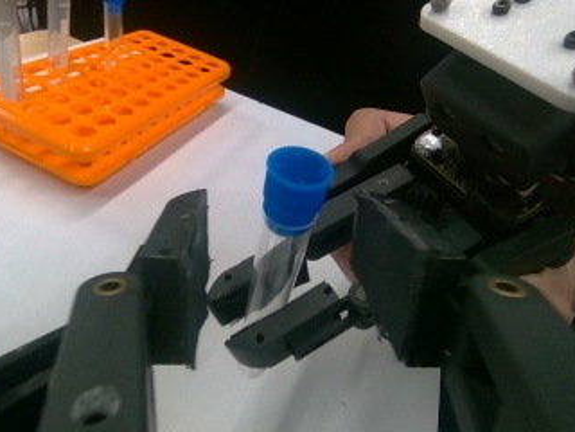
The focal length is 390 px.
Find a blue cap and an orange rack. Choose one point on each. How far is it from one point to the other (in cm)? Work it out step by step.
Blue cap: at (299, 170), depth ≈ 10.3 cm
Orange rack: at (92, 114), depth ≈ 30.1 cm
Gap across the image ≈ 14.7 cm
Depth gap = 30.1 - 10.3 = 19.8 cm
Straight-line distance = sqrt(gap across the image^2 + depth gap^2) = sqrt(14.7^2 + 19.8^2) = 24.7 cm
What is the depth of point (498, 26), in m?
0.113
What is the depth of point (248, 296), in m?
0.140
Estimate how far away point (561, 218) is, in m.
0.129
